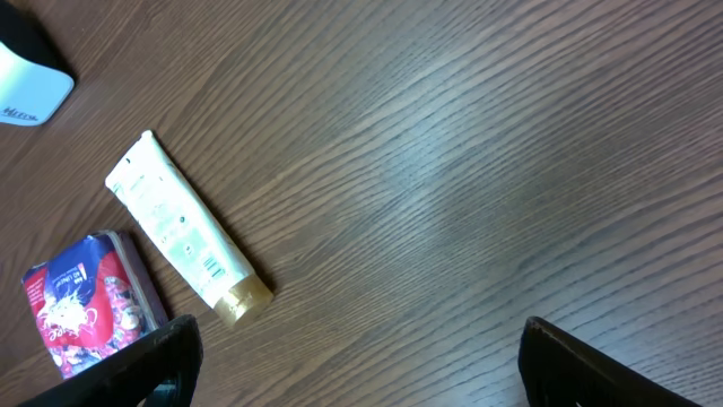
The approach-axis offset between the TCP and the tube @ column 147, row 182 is 26.0 cm.
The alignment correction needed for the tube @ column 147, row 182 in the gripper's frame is 20.9 cm left and 6.0 cm down.
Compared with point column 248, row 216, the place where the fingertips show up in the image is lower.
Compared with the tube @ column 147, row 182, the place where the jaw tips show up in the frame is lower.
